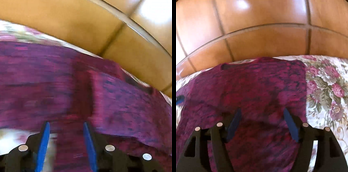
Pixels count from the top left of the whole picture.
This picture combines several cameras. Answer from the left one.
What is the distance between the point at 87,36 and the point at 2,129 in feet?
1.10

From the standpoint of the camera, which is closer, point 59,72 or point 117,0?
point 59,72

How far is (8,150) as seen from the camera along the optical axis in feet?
0.37

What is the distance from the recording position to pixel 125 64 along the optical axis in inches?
17.43

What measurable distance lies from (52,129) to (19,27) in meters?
0.28

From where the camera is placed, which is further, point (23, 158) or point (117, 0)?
point (117, 0)

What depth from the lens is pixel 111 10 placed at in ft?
1.00

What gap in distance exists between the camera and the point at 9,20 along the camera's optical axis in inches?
11.65

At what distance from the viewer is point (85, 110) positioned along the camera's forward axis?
0.18m

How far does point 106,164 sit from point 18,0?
1.317 ft

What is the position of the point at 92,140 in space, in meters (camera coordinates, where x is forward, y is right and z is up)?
(0.086, 0.005, -0.039)

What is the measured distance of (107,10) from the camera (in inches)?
12.05

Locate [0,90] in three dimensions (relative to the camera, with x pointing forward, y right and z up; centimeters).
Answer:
(13.2, -10.6, -0.4)

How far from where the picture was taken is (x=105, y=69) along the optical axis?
0.889 feet

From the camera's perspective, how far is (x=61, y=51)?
0.730 ft

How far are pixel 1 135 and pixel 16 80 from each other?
0.08m

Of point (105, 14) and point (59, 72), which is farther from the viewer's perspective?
point (105, 14)
